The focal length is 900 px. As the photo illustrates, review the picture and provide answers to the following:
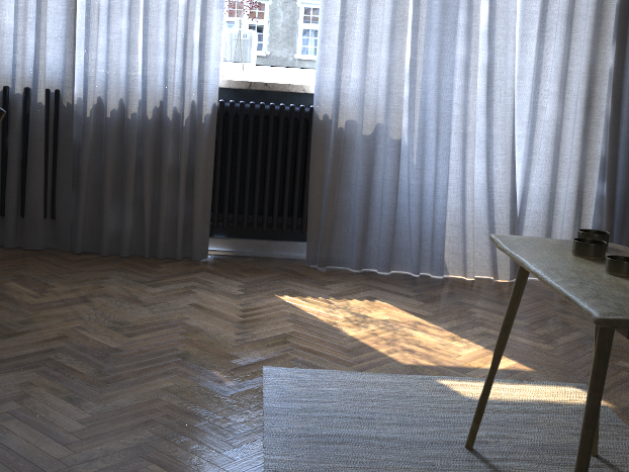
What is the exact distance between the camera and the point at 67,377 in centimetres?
255

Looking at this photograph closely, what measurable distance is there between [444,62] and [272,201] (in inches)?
41.0

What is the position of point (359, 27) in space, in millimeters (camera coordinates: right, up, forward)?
(203, 938, 4004)

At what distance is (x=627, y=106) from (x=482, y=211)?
2.68ft

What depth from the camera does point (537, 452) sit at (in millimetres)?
2286

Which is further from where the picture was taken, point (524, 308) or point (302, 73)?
point (302, 73)

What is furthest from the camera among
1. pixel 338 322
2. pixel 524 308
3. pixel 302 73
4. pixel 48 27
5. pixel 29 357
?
pixel 302 73

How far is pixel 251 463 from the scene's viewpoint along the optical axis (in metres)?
2.10

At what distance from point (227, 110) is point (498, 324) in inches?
61.8

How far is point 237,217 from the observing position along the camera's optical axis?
4.15m

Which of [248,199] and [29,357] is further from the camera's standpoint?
[248,199]

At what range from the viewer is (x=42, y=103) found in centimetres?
396

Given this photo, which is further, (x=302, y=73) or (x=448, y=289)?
(x=302, y=73)

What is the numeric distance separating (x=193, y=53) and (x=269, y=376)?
1.85 meters

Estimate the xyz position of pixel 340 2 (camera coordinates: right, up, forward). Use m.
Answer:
(0.12, 1.04, 3.97)

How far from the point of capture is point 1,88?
398 cm

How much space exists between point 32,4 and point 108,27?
373 millimetres

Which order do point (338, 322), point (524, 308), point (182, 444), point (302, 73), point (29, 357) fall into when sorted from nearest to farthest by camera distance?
1. point (182, 444)
2. point (29, 357)
3. point (338, 322)
4. point (524, 308)
5. point (302, 73)

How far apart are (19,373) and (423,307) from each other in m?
1.65

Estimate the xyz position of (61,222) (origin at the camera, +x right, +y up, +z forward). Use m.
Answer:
(-1.16, 0.06, 4.08)

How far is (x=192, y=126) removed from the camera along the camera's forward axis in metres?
4.06

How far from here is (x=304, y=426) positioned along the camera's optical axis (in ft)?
7.65

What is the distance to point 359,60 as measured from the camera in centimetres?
403
